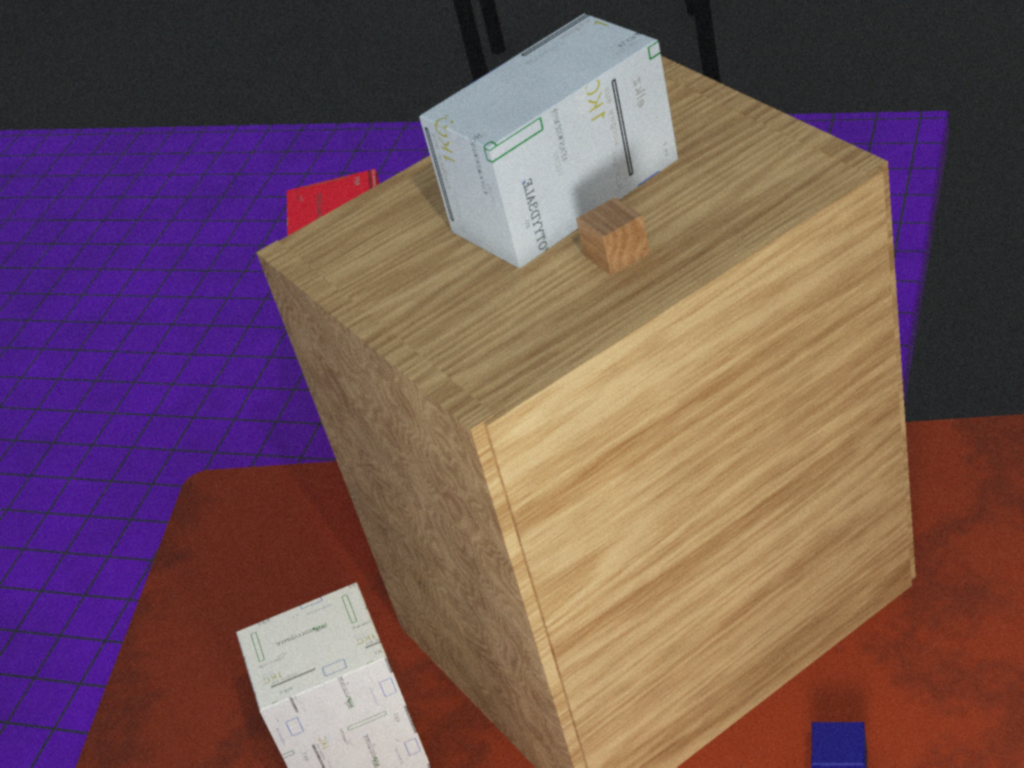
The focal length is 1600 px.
[INFO] measured depth of the spot at pixel [889, 587] (inches): 40.9
[INFO] distant one of the cube at [613, 236], the block at [838, 745]: block
[INFO] distance from camera to the box at [551, 137] (inches): 32.3
[INFO] measured depth of the spot at pixel [543, 30] (inches): 122.4
